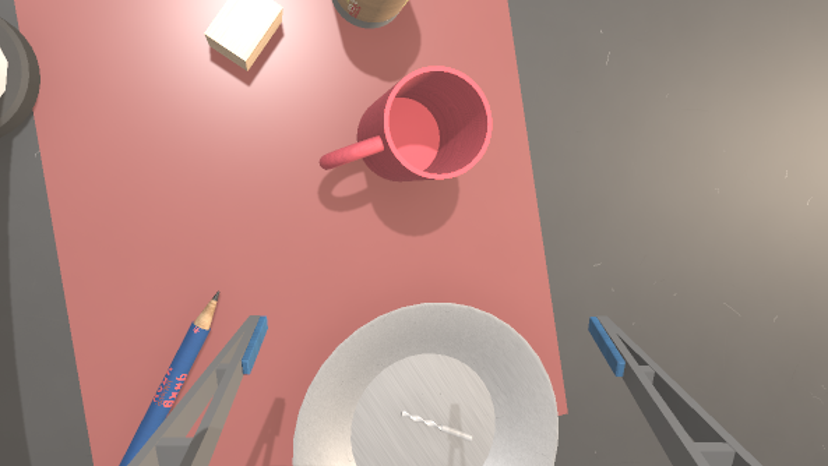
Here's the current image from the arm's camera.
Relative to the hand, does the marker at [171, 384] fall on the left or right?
left
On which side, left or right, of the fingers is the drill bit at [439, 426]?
That's right.
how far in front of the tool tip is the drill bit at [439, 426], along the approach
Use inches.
Around 6.6 inches forward.
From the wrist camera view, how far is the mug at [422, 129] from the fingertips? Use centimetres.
24.5 centimetres in a straight line.
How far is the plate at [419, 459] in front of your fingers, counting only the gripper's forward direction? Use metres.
The plate at [419, 459]: 0.159 metres.
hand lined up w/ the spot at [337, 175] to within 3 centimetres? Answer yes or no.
No
